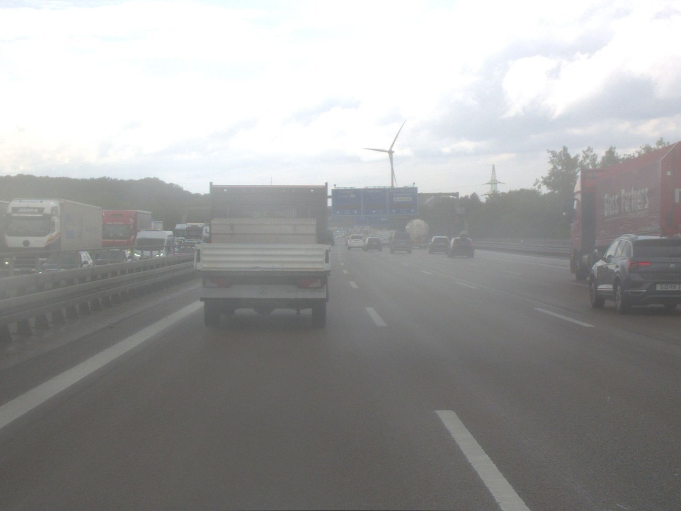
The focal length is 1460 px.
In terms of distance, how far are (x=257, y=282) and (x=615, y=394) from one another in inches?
427

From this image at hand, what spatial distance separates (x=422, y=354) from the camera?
1774 centimetres

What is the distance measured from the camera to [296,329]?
22.1 metres

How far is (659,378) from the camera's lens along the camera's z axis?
15.2m

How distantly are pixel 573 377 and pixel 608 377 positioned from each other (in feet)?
1.20

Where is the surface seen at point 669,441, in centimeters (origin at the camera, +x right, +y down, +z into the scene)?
(236, 133, 1049)

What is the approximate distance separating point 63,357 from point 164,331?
4481 millimetres

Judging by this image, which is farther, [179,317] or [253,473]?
[179,317]

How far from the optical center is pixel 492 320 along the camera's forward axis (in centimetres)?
2481

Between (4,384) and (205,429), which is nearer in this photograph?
(205,429)

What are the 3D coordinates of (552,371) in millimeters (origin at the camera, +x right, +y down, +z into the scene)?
(2281, 1233, 15682)

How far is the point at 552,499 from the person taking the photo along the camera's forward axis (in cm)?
817

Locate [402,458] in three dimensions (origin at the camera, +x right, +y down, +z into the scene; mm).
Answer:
(406, 1327, 9614)

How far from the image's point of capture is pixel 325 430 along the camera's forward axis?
11.2 m

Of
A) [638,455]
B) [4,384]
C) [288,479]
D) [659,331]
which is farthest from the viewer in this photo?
[659,331]

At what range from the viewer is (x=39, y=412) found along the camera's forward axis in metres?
11.9

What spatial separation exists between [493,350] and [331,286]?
3434mm

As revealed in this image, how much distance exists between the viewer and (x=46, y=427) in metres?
11.0

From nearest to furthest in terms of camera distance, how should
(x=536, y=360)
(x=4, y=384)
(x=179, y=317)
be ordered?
(x=4, y=384), (x=536, y=360), (x=179, y=317)

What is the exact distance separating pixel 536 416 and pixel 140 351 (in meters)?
7.36

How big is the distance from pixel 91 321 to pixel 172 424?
38.4 feet

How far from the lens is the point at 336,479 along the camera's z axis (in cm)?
871

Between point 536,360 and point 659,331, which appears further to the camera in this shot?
point 659,331
